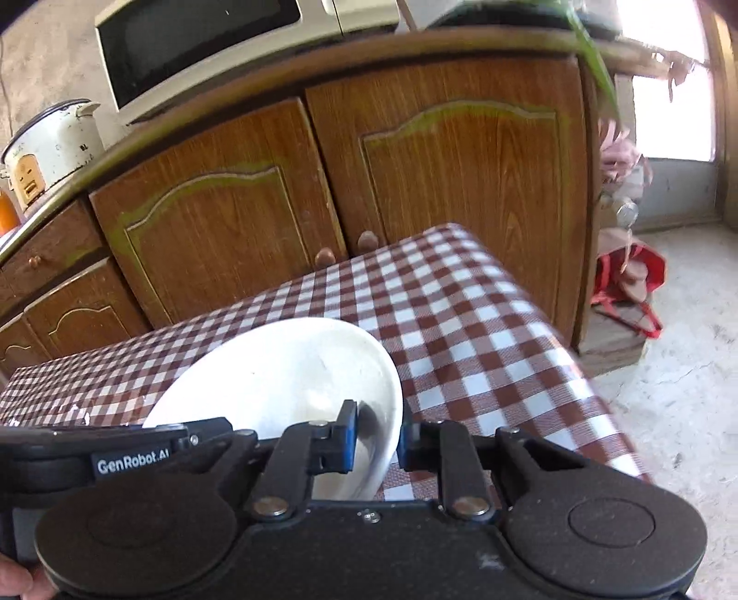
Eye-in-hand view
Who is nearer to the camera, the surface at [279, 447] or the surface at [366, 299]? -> surface at [279, 447]
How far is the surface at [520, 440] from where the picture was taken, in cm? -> 8.1
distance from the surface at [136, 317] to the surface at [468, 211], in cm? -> 57.5
